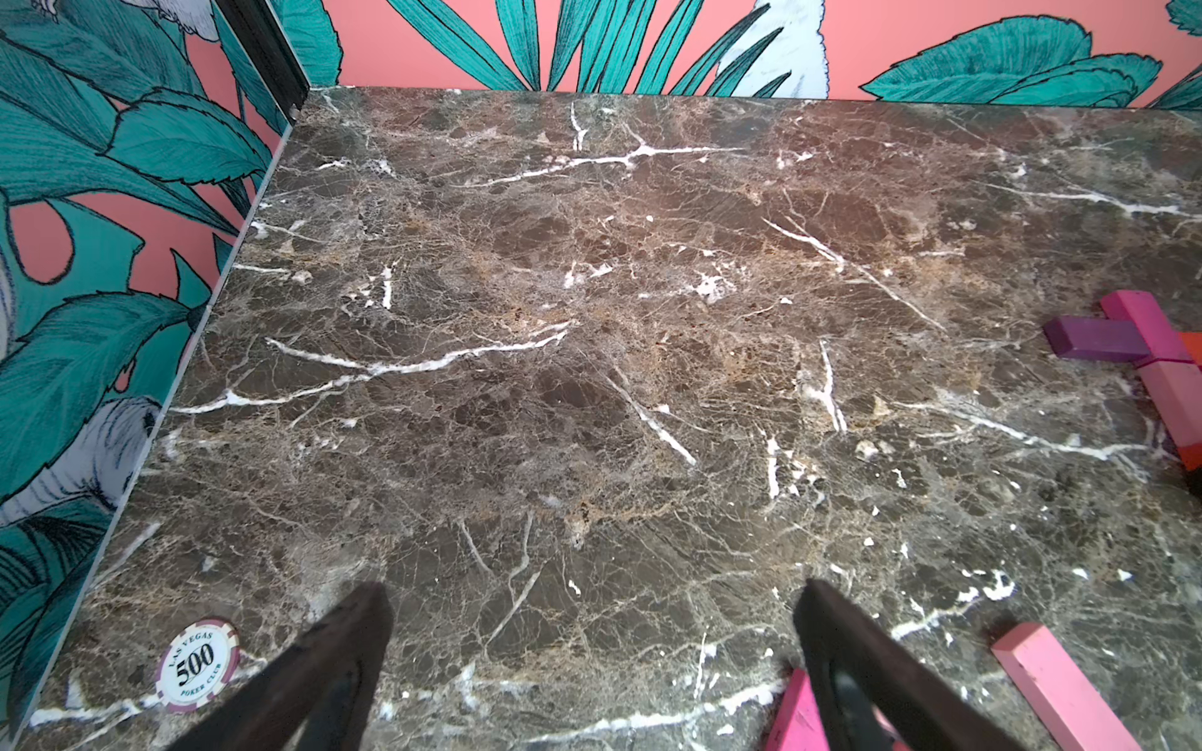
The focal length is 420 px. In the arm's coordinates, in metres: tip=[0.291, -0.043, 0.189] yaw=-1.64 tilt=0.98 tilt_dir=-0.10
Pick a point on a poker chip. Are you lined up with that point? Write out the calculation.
Poker chip: at (198, 664)
Spot straight below the gripper: (577, 609)
Offset right in the picture ≈ -0.206 m
Offset up in the picture ≈ -0.025 m
Picture right, in the arm's axes = (cos(yaw), sin(yaw)) = (cos(-1.64), sin(-1.64)) = (-0.069, -0.998)
Picture up, in the arm's axes = (-sin(yaw), cos(yaw)) = (0.998, -0.069)
Move = offset right · picture right + offset up · picture up = -0.206 · (-0.069, -0.998) + (-0.025) · (0.998, -0.069) = (-0.011, 0.207) m
Goal = tip + move = (0.291, -0.043) + (-0.011, 0.207) = (0.280, 0.164) m
Length of the move = √((-0.011)² + 0.207²) = 0.207 m
Lined up (within 0.02 m)? 0.207 ≥ 0.02, so no
